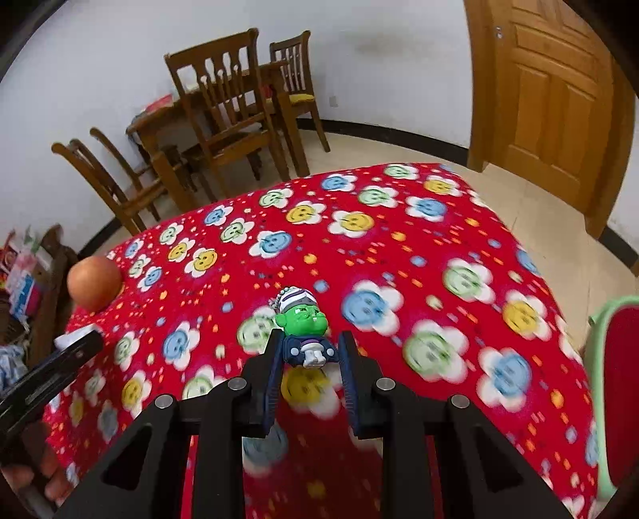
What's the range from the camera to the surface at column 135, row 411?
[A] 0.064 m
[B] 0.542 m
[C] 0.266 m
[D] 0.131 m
[D]
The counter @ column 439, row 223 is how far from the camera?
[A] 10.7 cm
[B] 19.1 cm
[B]
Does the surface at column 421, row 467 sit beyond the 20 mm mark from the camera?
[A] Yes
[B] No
[A]
